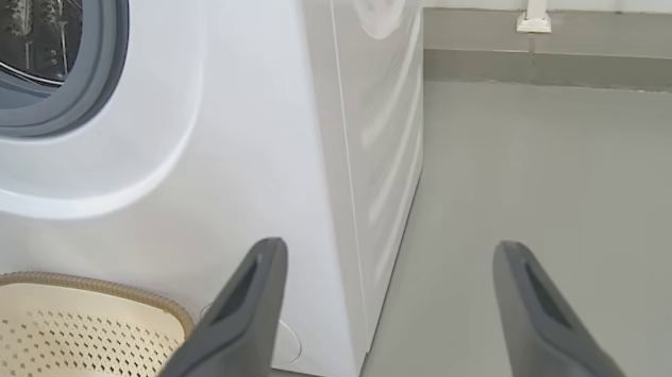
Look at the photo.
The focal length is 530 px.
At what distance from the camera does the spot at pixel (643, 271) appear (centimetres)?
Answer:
approx. 62.3 cm
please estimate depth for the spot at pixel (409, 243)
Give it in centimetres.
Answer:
approx. 70.6 cm
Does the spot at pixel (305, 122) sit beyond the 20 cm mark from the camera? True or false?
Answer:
true
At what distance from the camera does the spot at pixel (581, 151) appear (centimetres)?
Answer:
approx. 84.4 cm
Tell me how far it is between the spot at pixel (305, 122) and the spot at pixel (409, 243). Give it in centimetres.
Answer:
approx. 39.9 cm
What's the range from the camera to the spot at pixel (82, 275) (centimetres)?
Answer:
approx. 53.6 cm
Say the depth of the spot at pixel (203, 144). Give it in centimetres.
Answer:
approx. 38.2 cm
